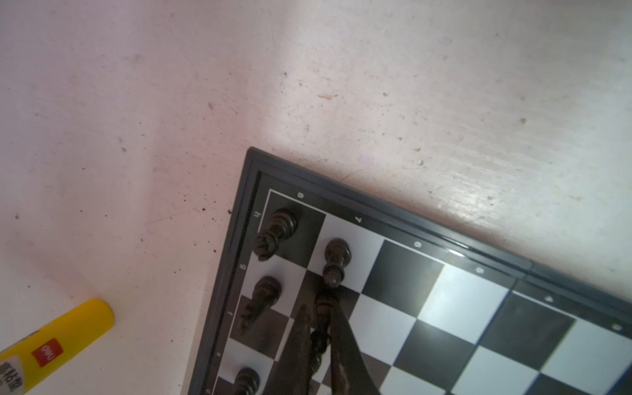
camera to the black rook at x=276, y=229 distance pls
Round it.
Somewhere near 10 centimeters.

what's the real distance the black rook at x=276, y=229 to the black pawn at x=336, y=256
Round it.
It's about 3 centimeters.

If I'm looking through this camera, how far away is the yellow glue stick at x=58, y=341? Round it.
About 13 centimeters from the camera.

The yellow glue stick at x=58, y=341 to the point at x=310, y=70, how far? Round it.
It's about 21 centimeters.

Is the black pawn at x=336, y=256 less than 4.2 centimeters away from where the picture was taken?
No

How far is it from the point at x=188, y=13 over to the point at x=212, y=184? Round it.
roughly 8 centimeters

